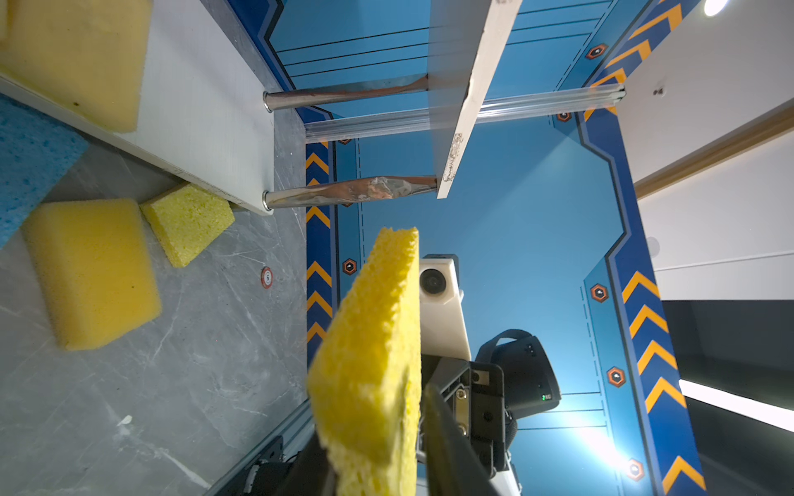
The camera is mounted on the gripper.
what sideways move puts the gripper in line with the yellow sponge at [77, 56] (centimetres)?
Probably 19.3 centimetres left.
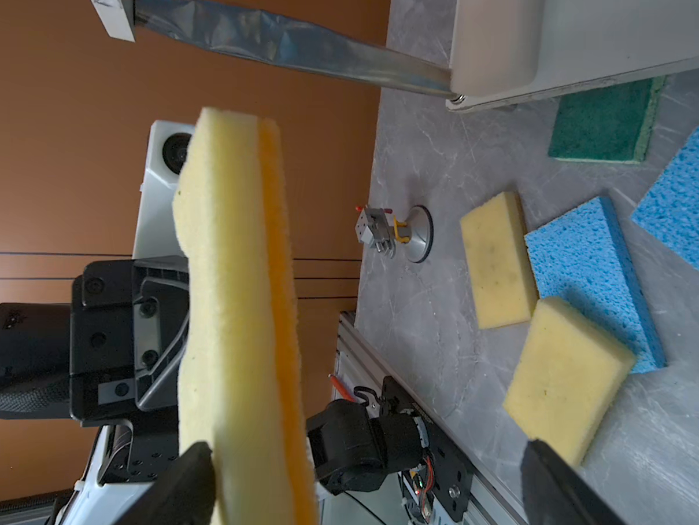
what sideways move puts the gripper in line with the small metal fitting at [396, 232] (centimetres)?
Probably 4.3 centimetres right.
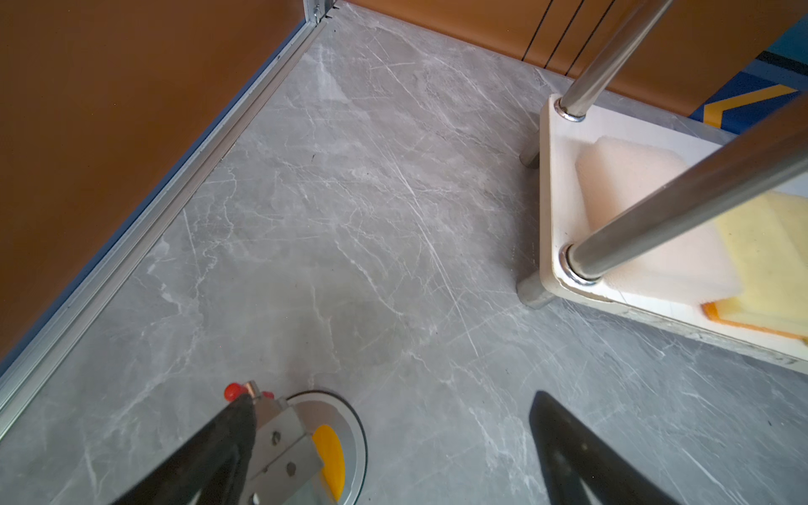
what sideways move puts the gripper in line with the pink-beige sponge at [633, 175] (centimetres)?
Probably 17.2 centimetres right.
